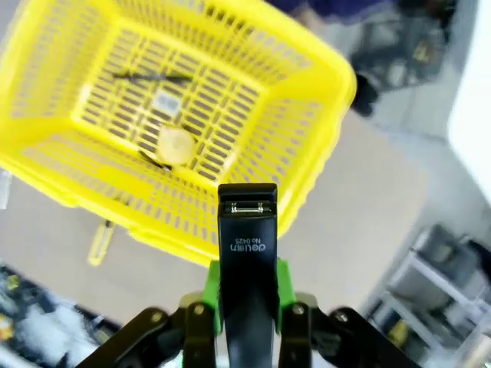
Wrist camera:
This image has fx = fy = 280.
Planning a pinch grasp: is the round yellow tape measure located at (175, 145) narrower than the 10 centimeters finger gap? True or false? -> True.
Estimate the distance between the camera and the round yellow tape measure located at (175, 145). -> 40 centimeters.
nearer the camera? the slim black pen located at (152, 77) or the black stapler located at (247, 261) -> The black stapler.
